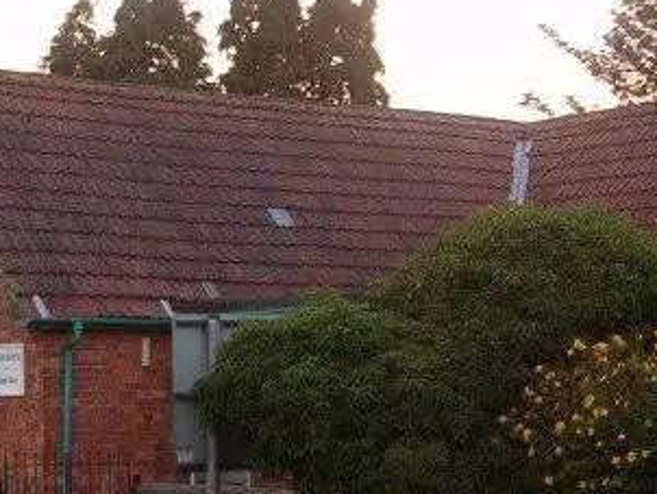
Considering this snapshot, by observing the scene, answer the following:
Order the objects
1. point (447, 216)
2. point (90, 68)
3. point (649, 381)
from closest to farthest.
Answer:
point (649, 381) → point (447, 216) → point (90, 68)

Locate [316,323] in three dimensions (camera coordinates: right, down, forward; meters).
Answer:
(-0.09, 0.54, 15.52)

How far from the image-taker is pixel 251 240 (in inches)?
1014

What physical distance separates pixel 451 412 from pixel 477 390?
32cm

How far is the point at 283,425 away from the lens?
15011 mm

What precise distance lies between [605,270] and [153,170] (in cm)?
1134

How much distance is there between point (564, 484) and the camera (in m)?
14.4

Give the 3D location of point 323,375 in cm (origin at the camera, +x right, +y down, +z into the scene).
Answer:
(-4, 89, 1501)

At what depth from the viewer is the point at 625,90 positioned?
42270mm

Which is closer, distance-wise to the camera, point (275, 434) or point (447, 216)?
point (275, 434)

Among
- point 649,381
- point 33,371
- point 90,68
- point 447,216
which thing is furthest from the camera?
point 90,68

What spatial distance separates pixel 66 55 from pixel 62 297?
2167 cm

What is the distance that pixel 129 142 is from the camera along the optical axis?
2683cm

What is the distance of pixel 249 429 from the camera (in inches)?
602

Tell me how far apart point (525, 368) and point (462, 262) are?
1.01 m

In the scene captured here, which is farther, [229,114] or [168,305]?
[229,114]

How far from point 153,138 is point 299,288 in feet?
10.6

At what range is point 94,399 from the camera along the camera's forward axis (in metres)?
23.5

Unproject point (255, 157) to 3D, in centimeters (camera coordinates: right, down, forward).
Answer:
(-92, -113, 2770)

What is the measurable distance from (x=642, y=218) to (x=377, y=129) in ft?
16.4

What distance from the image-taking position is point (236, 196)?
2656 centimetres

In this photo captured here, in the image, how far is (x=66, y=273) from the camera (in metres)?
23.7

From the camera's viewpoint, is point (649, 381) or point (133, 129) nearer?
point (649, 381)
